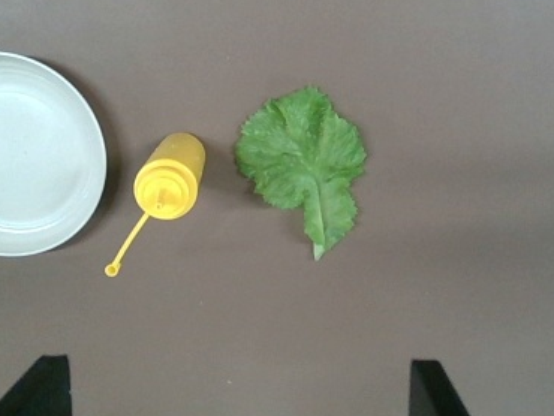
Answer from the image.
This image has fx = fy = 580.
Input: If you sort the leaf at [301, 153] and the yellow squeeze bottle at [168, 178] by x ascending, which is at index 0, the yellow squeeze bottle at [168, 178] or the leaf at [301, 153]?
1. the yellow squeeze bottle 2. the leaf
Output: 1. the yellow squeeze bottle
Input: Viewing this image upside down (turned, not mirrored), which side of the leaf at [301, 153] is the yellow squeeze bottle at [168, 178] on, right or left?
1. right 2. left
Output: 1. right
